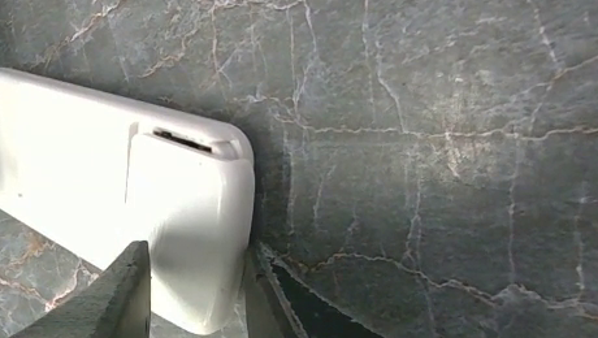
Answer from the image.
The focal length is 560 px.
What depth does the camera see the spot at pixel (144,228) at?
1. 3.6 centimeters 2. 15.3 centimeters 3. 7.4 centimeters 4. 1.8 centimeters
2. 15.3 centimeters
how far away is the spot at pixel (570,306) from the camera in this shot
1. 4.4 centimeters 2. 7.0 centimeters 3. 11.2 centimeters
3. 11.2 centimeters
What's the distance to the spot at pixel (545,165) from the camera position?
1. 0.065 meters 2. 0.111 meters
2. 0.111 meters
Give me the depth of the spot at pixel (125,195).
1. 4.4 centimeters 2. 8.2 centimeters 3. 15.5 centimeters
3. 15.5 centimeters
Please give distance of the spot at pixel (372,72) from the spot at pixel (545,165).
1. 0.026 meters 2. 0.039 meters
2. 0.039 meters
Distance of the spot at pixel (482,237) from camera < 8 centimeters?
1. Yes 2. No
2. No
